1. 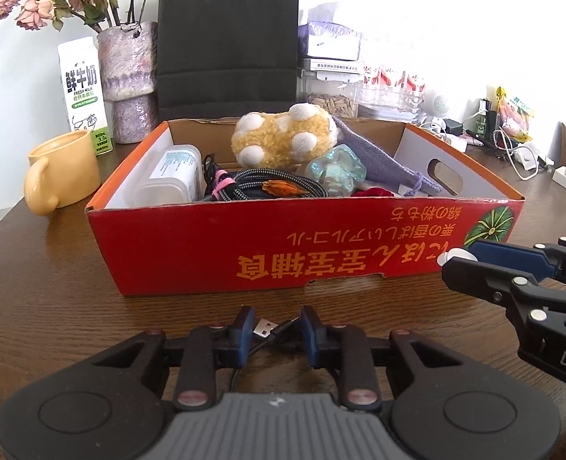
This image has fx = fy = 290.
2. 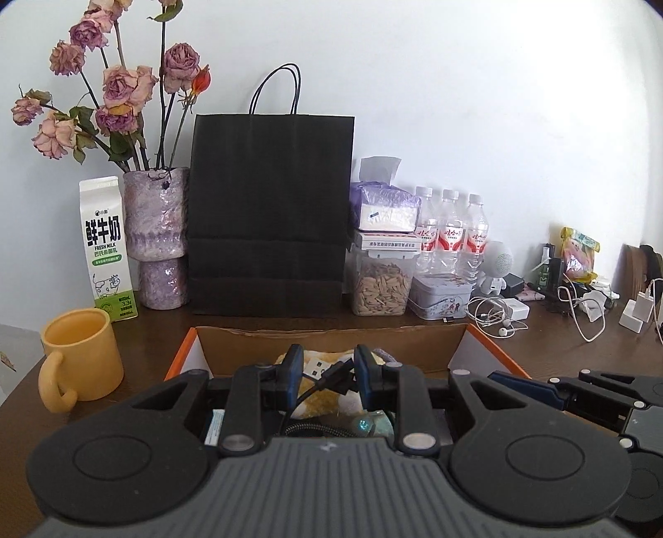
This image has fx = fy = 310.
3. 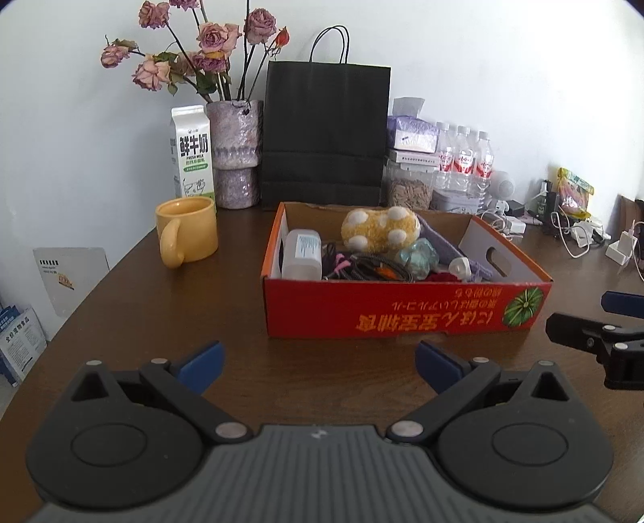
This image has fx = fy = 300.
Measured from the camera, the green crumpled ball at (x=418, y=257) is 36.8 centimetres away.
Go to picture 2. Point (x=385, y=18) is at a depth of 46.1 centimetres.
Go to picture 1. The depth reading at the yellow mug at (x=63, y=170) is 26.6 centimetres.
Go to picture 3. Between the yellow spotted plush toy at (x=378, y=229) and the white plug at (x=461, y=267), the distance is 11.4 centimetres.
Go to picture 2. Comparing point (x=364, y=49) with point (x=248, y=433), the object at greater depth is point (x=364, y=49).
